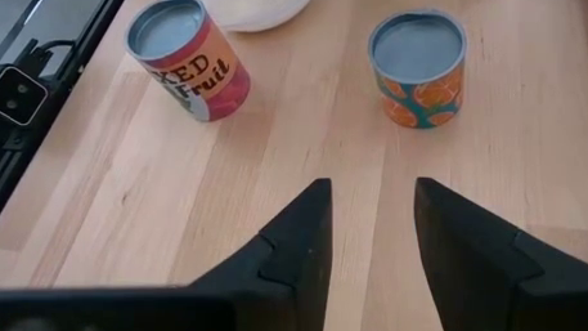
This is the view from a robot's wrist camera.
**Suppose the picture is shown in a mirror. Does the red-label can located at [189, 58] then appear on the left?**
no

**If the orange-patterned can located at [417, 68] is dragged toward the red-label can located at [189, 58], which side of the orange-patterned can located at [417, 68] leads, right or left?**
left

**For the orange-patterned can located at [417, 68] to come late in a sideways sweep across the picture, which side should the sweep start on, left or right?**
left

